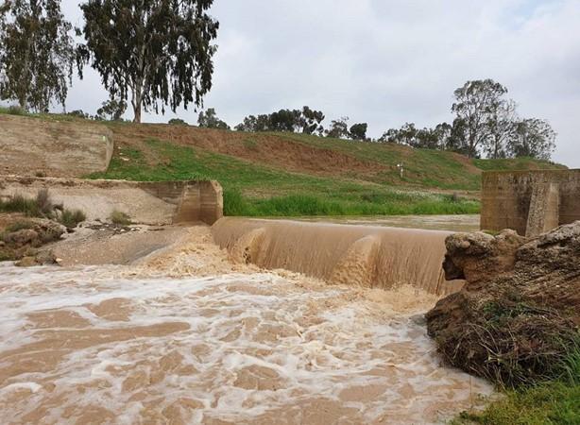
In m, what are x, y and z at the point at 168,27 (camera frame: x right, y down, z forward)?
(-7.84, -11.92, 31.36)

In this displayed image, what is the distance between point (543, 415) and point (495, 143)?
198ft

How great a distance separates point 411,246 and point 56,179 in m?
9.38

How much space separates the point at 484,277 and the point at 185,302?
3.99 metres

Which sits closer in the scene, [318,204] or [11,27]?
[318,204]

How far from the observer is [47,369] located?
14.3 ft

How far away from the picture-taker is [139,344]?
5078 millimetres

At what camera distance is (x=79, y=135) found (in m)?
18.8

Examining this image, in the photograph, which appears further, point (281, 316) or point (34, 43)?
point (34, 43)

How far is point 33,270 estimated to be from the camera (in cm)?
924

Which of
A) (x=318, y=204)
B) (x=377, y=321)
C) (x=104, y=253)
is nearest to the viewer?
(x=377, y=321)

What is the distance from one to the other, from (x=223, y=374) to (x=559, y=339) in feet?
9.08

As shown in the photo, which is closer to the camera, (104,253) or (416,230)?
(416,230)

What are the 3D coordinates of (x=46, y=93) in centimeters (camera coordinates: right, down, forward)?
(-1602, -787, 3200)

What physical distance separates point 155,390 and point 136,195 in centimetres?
986

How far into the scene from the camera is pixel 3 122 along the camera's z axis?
56.7 ft

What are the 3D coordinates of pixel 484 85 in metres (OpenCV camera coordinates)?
(22.31, -14.60, 55.81)

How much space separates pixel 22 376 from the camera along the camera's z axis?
166 inches

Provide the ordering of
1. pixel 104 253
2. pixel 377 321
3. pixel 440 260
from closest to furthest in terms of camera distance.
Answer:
pixel 377 321 → pixel 440 260 → pixel 104 253

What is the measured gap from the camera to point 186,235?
11.3m

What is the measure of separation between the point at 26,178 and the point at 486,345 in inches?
464

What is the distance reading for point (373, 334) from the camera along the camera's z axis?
5.37 metres

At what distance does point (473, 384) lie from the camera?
3943 mm
